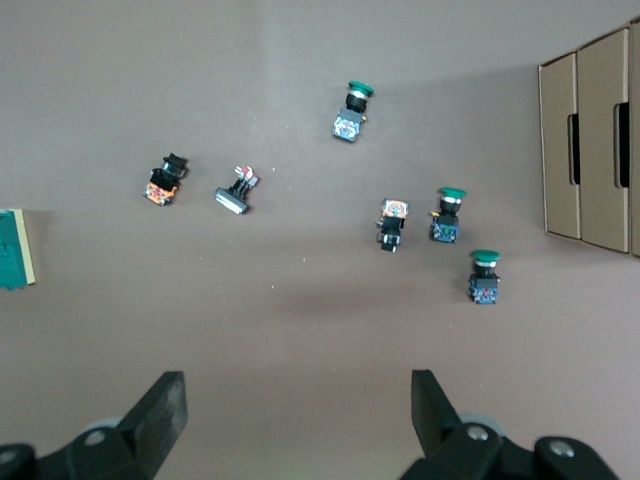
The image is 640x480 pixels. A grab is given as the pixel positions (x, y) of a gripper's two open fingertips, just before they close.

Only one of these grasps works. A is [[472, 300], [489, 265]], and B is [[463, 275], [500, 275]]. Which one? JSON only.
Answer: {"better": "B", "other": "finger_hits_object"}

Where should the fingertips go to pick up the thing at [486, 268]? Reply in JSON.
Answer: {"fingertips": [[454, 278], [508, 273]]}

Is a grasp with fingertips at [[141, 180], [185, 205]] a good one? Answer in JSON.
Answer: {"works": true}

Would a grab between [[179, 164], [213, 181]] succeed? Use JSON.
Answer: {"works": false, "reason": "finger_hits_object"}

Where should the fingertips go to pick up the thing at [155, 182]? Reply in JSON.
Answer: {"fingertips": [[148, 161], [191, 192]]}

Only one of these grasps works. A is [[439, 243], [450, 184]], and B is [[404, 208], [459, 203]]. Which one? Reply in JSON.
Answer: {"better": "A", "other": "blocked"}

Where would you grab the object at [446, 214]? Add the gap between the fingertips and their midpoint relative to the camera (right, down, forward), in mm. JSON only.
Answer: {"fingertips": [[424, 211], [462, 217]], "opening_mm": 57, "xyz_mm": [182, -41, 583]}

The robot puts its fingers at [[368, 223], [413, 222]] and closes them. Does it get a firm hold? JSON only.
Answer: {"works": true}

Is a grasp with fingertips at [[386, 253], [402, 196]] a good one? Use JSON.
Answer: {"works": true}

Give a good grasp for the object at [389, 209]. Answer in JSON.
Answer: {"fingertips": [[372, 220], [408, 228]]}

